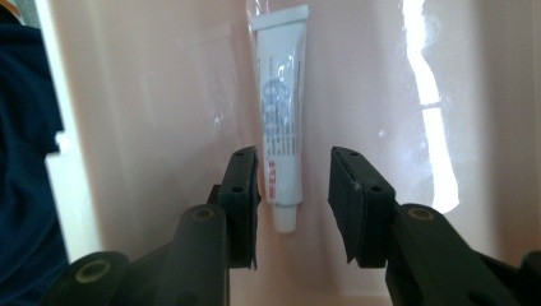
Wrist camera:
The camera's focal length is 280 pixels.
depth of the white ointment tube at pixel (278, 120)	0.158m.
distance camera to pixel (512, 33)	0.137m.
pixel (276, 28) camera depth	0.157m.
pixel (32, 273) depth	0.275m.
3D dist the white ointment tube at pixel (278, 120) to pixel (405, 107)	0.072m.
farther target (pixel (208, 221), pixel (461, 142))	Pixel (461, 142).
